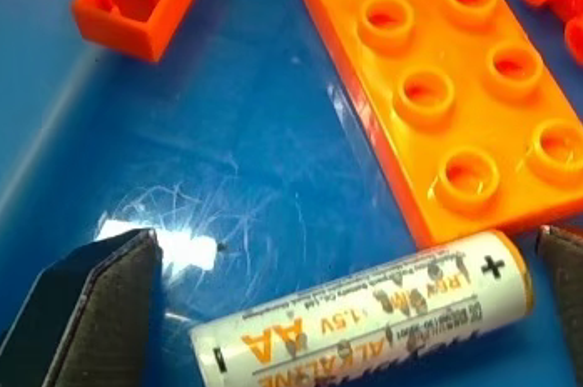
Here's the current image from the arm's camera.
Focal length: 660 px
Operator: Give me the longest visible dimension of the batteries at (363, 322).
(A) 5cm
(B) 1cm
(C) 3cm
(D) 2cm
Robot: A
